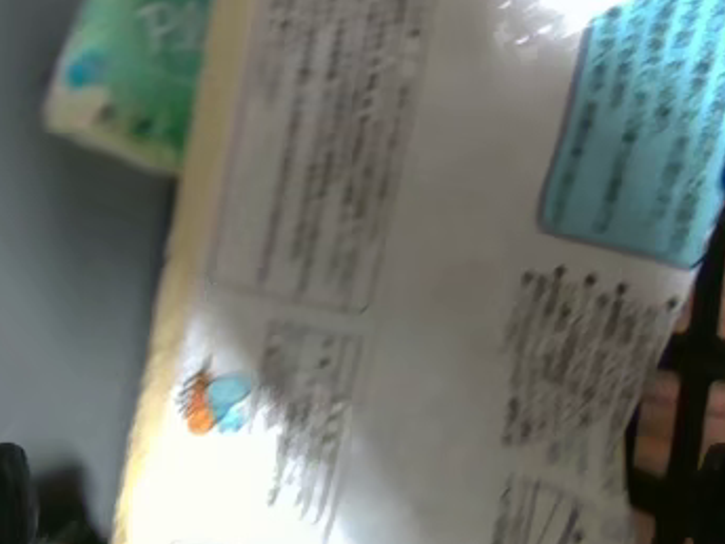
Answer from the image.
Do you think the spot at (220, 370) or the spot at (32, 329) is closer to the camera? -> Closer: the spot at (220, 370)
Do you think the spot at (131, 454) or the spot at (605, 49) is closer to the camera? -> Closer: the spot at (605, 49)
Do you think the spot at (462, 30) or the spot at (175, 157) is closer to the camera? -> Closer: the spot at (462, 30)
